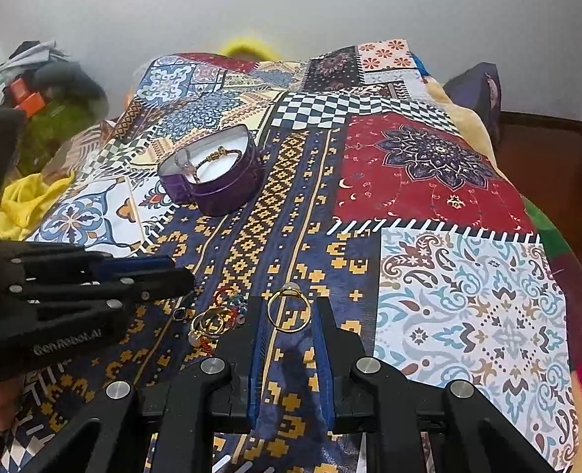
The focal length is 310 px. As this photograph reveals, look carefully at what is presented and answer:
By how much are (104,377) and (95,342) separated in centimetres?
7.2

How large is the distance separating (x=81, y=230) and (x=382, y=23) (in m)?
1.429

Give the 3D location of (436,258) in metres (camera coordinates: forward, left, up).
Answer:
(0.165, -0.085, -0.013)

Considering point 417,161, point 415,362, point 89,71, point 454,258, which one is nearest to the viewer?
point 415,362

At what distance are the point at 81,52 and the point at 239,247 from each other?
187.1 centimetres

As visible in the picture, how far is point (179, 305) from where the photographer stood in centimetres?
18.8

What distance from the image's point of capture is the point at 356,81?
60.5 centimetres

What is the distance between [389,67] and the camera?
0.596 m

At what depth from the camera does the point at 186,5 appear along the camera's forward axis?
109.5 centimetres

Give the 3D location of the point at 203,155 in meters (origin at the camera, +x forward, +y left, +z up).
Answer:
(0.286, 0.086, 0.079)

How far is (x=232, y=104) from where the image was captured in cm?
37.8

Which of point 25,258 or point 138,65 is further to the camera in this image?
point 138,65

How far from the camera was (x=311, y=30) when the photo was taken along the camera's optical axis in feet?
3.866

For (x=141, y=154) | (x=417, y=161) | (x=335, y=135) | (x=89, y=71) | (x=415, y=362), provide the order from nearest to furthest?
(x=415, y=362)
(x=417, y=161)
(x=335, y=135)
(x=141, y=154)
(x=89, y=71)

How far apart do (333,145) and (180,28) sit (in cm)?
142.0

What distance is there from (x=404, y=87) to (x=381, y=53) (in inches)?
5.58

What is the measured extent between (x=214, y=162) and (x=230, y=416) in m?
0.243

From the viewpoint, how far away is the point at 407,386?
0.226 feet

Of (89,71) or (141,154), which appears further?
(89,71)

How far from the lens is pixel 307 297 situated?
6.58 inches

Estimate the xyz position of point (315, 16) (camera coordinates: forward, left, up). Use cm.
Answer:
(112.3, -11.6, 98.9)

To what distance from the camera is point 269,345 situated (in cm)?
15.4

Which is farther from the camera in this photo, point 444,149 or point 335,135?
point 335,135
